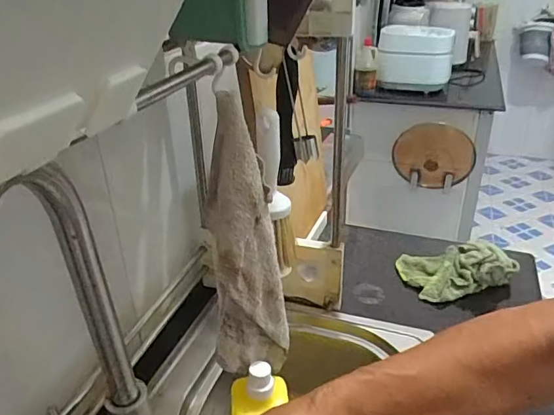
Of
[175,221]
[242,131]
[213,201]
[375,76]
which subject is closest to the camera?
[242,131]

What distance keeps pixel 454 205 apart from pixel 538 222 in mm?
811

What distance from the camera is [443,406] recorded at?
33.6cm

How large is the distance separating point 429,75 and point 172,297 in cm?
157.4

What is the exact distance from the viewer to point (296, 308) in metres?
0.782

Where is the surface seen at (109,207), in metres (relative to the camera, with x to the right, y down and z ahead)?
(-0.227, 0.000, 0.641)

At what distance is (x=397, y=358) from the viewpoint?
0.352 m

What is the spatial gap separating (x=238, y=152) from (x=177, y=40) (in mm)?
124

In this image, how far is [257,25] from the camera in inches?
17.99

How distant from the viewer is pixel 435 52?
75.83 inches

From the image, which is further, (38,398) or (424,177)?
(424,177)

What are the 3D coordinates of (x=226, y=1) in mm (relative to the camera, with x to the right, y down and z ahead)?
(-45, -184, 422)

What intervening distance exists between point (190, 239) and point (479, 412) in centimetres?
56.4

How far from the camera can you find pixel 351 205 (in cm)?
208.6

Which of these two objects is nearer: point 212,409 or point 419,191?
point 212,409

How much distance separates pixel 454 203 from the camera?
2068mm

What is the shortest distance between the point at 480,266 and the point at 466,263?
2.4 centimetres

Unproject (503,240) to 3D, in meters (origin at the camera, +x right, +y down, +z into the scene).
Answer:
(1.140, 0.166, 2.380)

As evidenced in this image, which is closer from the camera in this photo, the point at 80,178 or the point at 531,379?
the point at 531,379

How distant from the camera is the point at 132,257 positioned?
0.686m

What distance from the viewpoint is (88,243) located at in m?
0.407

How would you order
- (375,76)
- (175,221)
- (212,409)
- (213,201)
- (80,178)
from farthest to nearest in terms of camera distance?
(375,76) → (175,221) → (212,409) → (80,178) → (213,201)

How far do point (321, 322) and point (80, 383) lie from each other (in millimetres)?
370
